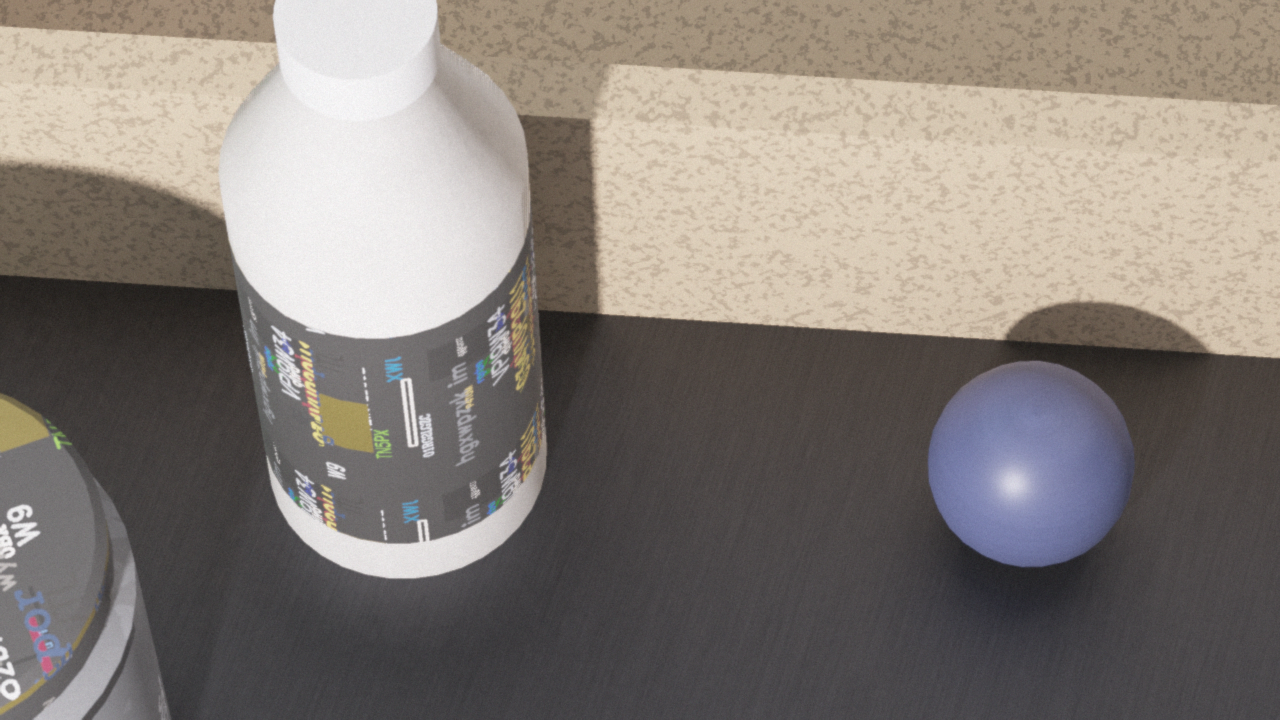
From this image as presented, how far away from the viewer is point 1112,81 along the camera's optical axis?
997mm

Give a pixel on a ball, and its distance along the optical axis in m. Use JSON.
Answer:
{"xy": [1031, 464], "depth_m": 0.903}

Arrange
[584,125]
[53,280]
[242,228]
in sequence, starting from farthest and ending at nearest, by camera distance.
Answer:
[53,280], [584,125], [242,228]

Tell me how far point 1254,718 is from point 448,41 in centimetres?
24.1

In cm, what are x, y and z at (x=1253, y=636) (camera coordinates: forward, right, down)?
(92.7, 12.8, 5.8)

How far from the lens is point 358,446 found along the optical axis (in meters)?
0.891

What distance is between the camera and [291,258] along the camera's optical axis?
2.759 ft

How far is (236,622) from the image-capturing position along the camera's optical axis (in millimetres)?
932

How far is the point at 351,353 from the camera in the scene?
0.860m

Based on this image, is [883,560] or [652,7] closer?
[883,560]

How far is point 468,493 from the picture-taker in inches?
35.99

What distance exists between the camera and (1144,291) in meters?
0.944

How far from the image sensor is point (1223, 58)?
1.000 meters

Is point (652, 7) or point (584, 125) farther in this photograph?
point (652, 7)

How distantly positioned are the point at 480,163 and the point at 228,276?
0.144 m

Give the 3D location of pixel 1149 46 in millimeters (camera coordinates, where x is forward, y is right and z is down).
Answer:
(1002, 115, -71)

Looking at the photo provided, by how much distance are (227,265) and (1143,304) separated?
19.8 centimetres

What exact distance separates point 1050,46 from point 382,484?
0.200m
